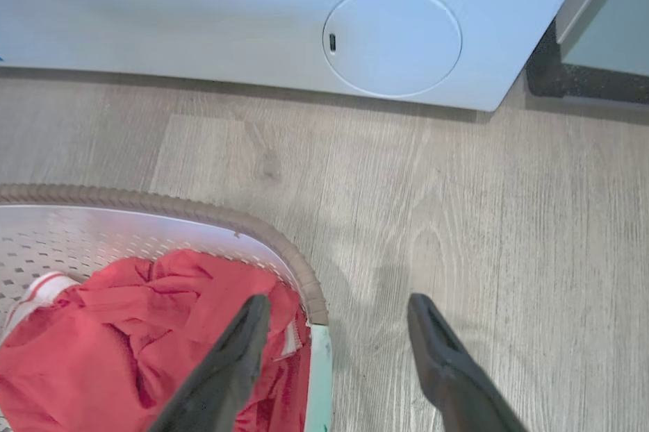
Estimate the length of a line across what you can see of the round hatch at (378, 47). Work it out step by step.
Physical size ≈ 10.6 cm
Opposite edges: (325, 47), (461, 47)
Apparent size = 461 − 325 = 136 px
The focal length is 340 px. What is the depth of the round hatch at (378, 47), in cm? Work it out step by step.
Depth = focal length × physical size / apparent size = 340 × 10.6 / 136 = 26.5 cm
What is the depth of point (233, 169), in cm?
36.0
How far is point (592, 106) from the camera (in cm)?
36.0
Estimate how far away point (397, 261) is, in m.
0.332
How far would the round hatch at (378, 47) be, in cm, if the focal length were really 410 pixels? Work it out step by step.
Depth = focal length × physical size / apparent size = 410 × 10.6 / 136 = 32.0 cm
